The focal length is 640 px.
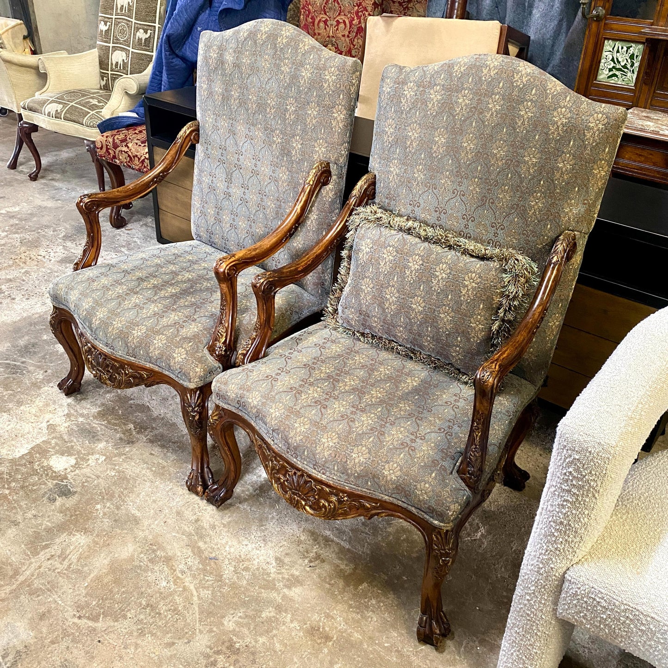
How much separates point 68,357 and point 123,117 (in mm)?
1408

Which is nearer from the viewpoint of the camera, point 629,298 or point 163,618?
point 163,618

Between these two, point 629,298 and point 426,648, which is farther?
point 629,298

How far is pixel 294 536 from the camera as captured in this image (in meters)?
1.64

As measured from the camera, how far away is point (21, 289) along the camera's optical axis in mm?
2652

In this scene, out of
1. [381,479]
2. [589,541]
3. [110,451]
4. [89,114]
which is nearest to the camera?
[589,541]

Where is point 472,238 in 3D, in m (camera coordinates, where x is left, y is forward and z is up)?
(-0.32, 1.48, 0.22)

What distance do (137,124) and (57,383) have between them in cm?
146

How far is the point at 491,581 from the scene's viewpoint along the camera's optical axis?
1.56 m

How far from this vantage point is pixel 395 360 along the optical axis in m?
1.56

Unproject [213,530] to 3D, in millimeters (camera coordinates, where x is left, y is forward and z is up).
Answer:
(308, 1646, -501)

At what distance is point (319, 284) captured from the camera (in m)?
1.83

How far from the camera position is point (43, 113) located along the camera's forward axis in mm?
3340

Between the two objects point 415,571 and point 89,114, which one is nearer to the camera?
point 415,571

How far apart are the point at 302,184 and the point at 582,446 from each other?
1064 mm

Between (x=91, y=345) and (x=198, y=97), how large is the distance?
0.81 metres

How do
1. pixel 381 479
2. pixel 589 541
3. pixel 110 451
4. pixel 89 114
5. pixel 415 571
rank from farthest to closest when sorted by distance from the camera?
pixel 89 114 > pixel 110 451 > pixel 415 571 > pixel 381 479 > pixel 589 541

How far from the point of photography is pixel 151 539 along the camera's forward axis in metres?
1.61

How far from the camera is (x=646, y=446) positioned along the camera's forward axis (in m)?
1.83

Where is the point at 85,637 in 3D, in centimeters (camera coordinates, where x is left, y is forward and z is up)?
(53, 138, -65)

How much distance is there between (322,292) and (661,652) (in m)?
1.17

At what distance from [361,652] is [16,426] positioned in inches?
48.5

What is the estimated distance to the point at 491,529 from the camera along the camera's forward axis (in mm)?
1693
